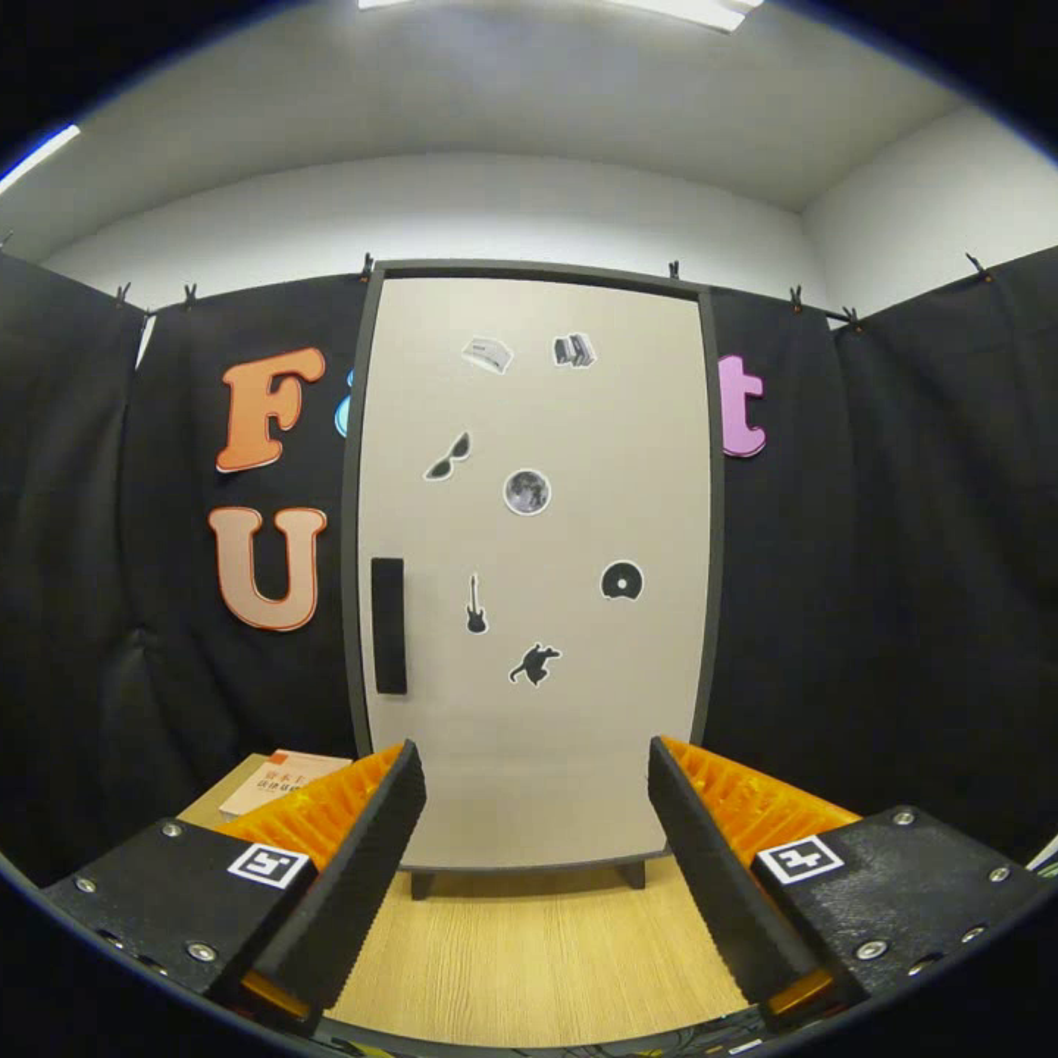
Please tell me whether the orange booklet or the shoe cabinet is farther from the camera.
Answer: The orange booklet
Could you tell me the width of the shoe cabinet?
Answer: 14.6 inches
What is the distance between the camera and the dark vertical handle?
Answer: 16.6 inches
